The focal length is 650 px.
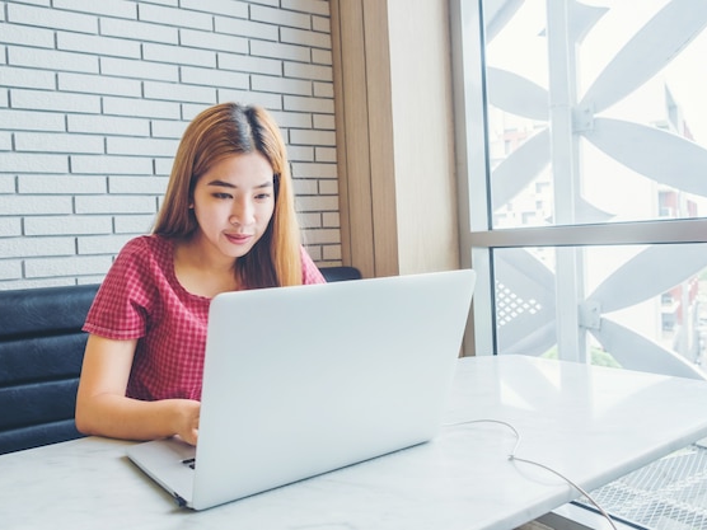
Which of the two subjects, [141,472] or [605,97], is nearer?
[141,472]

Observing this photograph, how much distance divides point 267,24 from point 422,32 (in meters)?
0.63

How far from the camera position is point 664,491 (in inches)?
78.4

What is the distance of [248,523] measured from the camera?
747 mm

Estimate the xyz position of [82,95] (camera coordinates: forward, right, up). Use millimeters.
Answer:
(2228, -931, 580)

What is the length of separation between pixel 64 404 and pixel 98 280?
0.52 meters

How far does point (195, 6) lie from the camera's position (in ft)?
8.10

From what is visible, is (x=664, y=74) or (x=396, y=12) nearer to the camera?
(x=664, y=74)

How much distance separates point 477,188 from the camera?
271 cm

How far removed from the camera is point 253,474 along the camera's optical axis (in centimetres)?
81

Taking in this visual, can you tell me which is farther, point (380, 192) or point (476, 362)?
point (380, 192)

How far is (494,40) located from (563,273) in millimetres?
1016

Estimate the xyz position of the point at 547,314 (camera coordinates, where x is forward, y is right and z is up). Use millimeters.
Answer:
(2537, 749, -192)

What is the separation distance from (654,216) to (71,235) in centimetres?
191

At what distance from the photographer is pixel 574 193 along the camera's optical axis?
239 centimetres

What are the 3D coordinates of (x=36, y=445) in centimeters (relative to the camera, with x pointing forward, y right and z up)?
(184, -90, -51)

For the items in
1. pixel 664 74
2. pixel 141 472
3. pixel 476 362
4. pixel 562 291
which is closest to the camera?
pixel 141 472

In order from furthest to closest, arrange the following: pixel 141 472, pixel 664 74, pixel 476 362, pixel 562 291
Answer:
pixel 562 291 > pixel 664 74 > pixel 476 362 > pixel 141 472

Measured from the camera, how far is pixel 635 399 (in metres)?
1.21

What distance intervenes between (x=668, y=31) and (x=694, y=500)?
4.68 feet

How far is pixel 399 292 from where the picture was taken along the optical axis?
2.84ft

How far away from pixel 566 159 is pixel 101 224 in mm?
1686

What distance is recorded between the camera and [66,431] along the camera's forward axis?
1.91m
